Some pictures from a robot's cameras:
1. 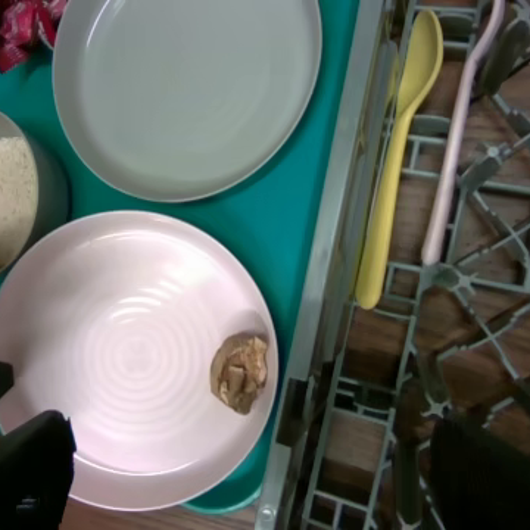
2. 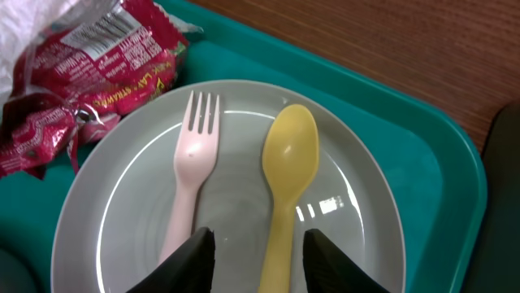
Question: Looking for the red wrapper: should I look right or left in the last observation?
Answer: Left.

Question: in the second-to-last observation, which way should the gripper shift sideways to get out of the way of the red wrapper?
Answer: Right.

